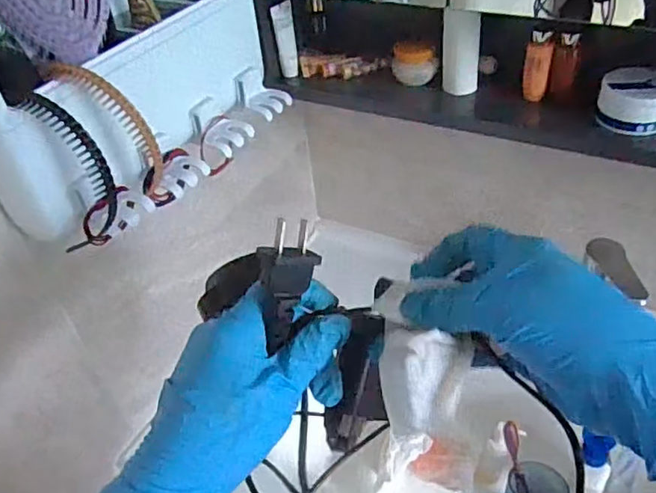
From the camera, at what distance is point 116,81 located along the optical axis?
482mm

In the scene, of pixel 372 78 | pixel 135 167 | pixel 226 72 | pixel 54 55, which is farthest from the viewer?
pixel 372 78

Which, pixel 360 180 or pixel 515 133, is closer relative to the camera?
pixel 515 133

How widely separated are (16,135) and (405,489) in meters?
0.62

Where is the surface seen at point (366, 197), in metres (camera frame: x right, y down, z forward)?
(0.064, -0.081, 0.960)

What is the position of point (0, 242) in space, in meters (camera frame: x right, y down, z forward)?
(-0.294, -0.003, 0.528)

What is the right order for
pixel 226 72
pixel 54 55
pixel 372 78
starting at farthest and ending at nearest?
1. pixel 372 78
2. pixel 226 72
3. pixel 54 55

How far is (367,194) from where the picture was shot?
0.96m

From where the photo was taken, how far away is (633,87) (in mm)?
563

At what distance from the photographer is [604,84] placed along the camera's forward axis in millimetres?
576

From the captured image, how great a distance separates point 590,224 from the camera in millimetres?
751

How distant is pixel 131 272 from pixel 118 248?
37 millimetres

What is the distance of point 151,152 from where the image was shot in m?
0.46

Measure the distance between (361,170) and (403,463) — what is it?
1.461 feet

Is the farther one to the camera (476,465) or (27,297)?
(476,465)

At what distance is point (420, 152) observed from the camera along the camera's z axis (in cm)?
87.7

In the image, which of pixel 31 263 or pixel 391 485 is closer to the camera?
pixel 31 263

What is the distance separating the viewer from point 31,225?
0.49m

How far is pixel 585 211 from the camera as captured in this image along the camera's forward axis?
29.25 inches

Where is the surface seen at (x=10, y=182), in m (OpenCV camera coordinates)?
(-0.250, -0.050, 0.464)

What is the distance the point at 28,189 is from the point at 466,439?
2.056ft

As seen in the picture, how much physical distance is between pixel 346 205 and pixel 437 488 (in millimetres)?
459

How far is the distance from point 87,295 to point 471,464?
53.9 centimetres
